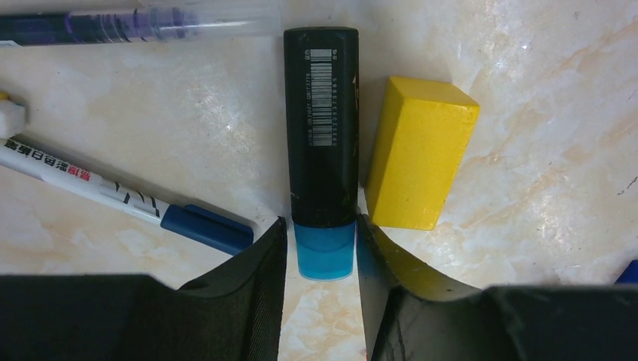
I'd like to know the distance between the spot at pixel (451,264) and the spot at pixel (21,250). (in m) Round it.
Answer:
0.22
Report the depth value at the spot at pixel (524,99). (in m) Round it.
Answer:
0.12
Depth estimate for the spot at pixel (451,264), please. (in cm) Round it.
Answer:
17
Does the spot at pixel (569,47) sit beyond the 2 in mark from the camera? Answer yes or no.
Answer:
Yes.
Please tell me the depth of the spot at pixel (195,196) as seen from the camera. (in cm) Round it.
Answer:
14
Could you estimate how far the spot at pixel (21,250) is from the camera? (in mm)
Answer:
157
